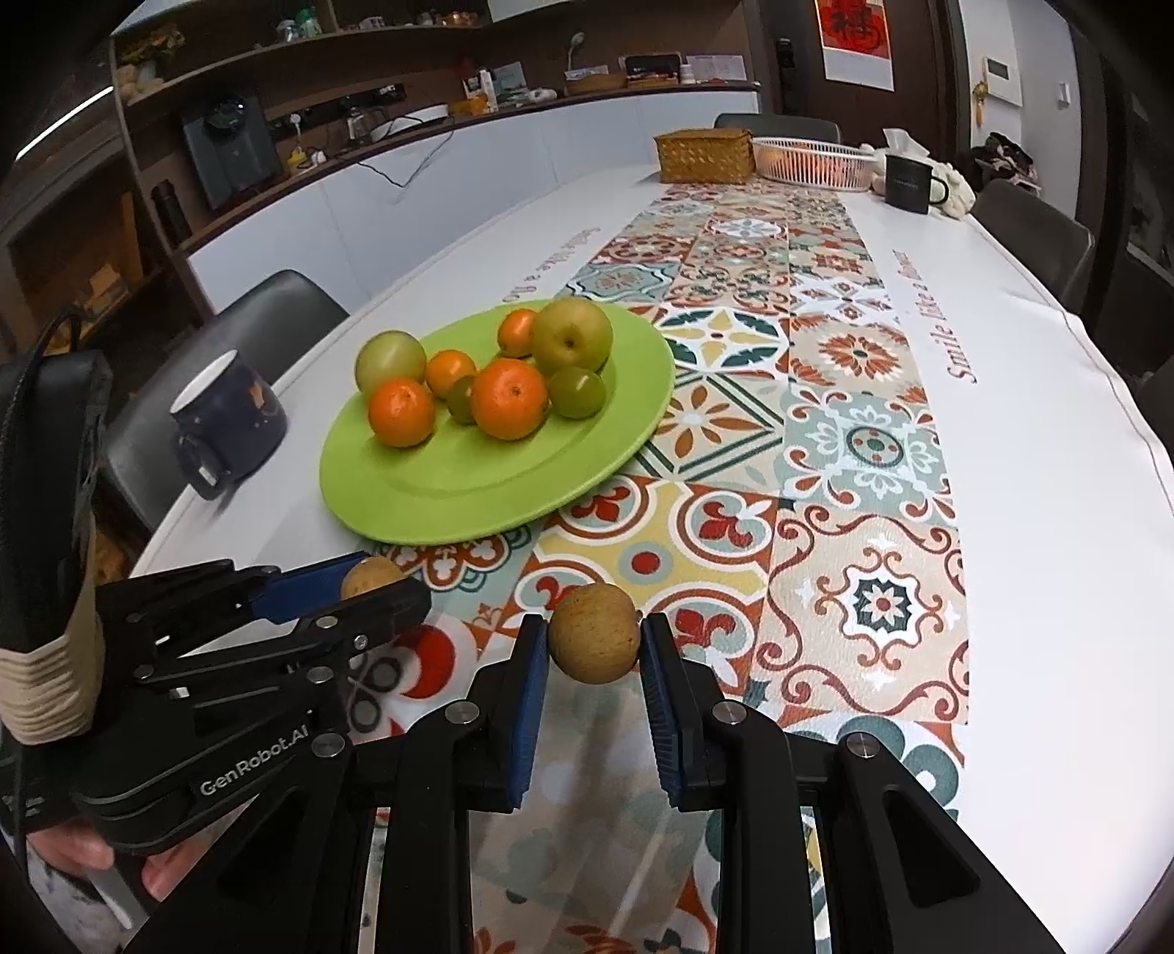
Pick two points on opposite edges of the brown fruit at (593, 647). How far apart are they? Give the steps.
True span ≈ 2.6 cm
Edge pixels: (593, 583), (593, 683)
Apparent span = 683 - 583 = 100 px
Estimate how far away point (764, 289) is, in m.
0.320
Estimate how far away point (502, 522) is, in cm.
18.2
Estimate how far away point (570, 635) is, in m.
0.107
